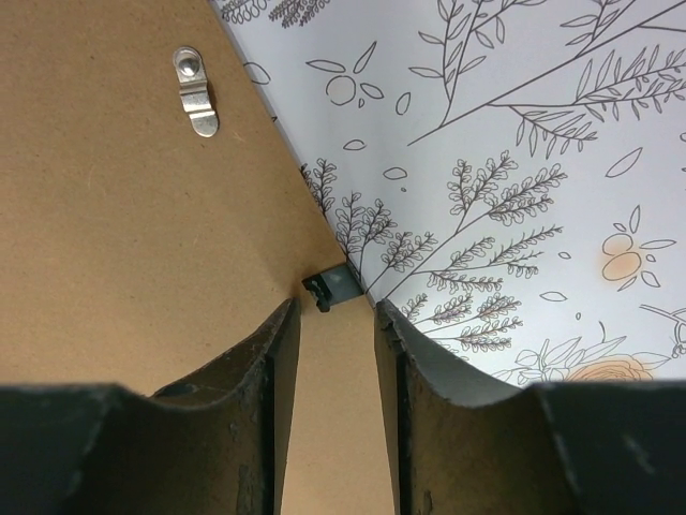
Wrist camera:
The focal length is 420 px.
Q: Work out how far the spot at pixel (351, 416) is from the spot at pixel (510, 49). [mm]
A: 155
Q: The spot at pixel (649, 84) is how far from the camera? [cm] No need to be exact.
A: 11
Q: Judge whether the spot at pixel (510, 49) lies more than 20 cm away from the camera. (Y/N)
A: N
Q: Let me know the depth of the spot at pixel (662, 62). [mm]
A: 111
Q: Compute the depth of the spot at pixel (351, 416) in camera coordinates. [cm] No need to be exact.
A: 19
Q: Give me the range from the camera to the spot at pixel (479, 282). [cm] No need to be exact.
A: 15
